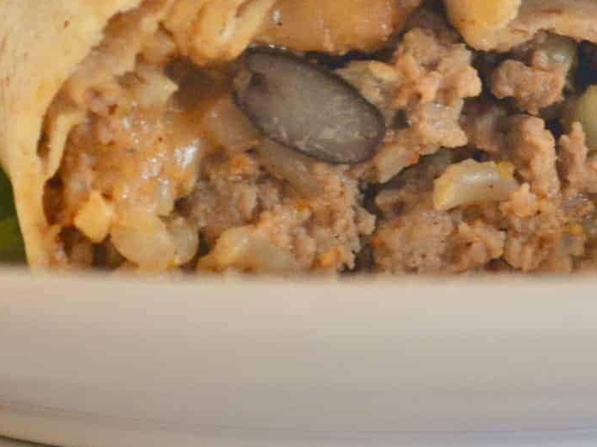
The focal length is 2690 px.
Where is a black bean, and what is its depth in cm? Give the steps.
Location: (307, 108)
Edge pixels: (238, 69), (377, 148)
Size in the image = √((377 - 238)² + (148 - 69)²) = 160 px
Physical size ≈ 1.4 cm
Distance from the camera = focal length · physical size / size in the image = 2690 · 1.4 / 160 = 23.5 cm
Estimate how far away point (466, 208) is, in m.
0.23
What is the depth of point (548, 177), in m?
0.23
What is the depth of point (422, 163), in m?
0.23
